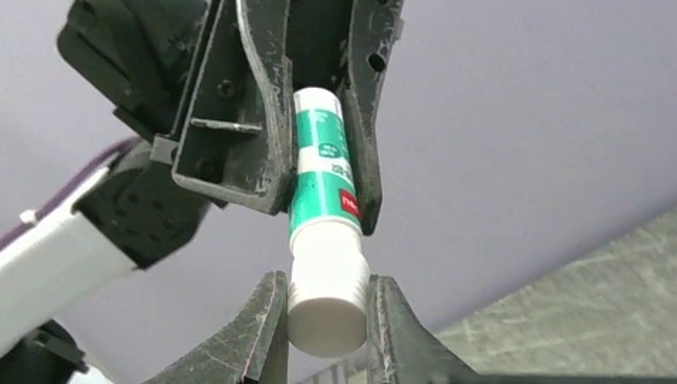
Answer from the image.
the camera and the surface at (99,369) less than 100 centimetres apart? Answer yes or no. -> Yes
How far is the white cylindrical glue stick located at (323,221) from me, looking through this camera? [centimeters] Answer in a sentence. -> The white cylindrical glue stick located at (323,221) appears at a camera distance of 15.5 centimetres.
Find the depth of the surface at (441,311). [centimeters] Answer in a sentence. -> From the lens, the surface at (441,311) is about 84.1 centimetres away.
